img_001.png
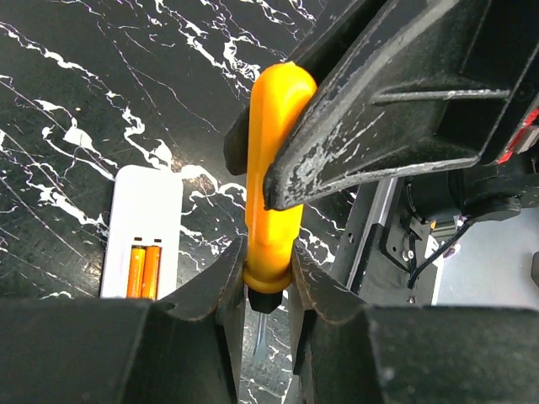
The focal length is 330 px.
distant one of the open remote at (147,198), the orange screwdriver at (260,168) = The open remote.
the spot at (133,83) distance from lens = 27 centimeters.
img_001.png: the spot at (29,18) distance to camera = 24 centimeters.
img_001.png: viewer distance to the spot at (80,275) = 22 centimeters.
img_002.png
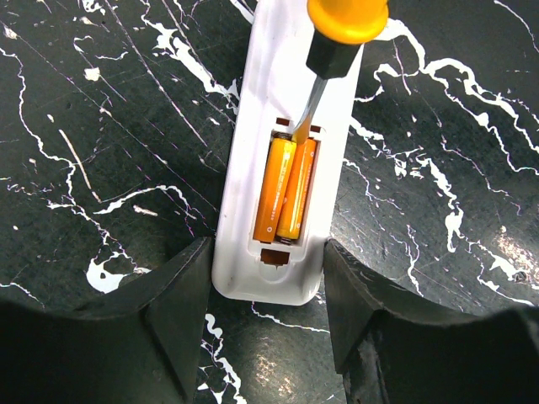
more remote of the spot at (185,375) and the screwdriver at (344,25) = The spot at (185,375).
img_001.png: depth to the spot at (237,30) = 35 centimeters.
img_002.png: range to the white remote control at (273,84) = 13 centimeters.
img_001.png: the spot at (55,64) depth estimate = 24 centimeters.
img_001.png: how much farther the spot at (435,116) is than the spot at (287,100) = 3 centimeters.
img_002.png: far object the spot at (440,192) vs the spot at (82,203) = The spot at (440,192).
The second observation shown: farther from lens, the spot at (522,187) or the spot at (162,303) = The spot at (522,187).
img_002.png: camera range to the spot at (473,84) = 17 centimeters.
